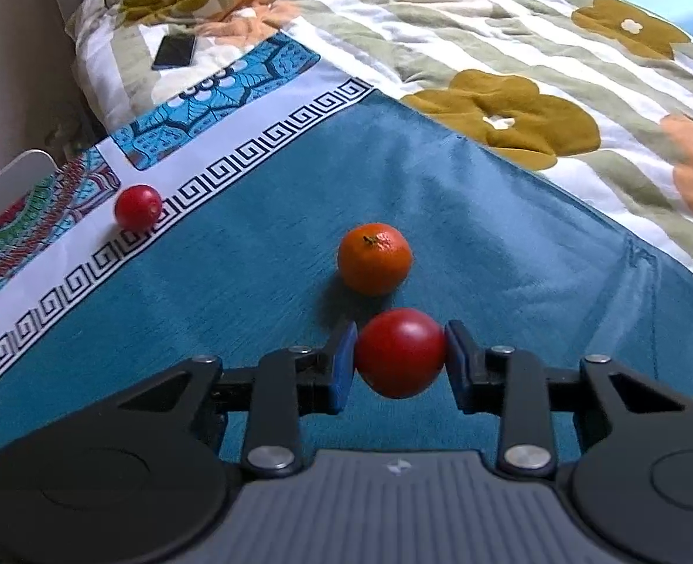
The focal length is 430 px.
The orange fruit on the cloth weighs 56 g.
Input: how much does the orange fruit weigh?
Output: The orange fruit weighs 56 g.
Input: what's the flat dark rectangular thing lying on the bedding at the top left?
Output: It looks like a phone.
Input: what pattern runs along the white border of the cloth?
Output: black Greek key pattern
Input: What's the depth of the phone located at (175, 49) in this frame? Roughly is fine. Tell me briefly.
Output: About 74 centimeters.
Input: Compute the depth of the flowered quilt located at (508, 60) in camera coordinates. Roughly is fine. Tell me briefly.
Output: Roughly 66 centimeters from the viewpoint.
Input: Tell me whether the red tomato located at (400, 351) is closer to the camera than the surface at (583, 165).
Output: yes
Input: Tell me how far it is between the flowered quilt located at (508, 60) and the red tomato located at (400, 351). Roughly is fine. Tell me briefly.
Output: approx 73 centimeters
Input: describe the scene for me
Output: A black gripper is holding a shiny red round item above a teal cloth with a decorated white border. An orange fruit and a smaller red ball-like item rest on the cloth. Behind it is bedding with stripes and big flowers, with a dark phone lying on it.
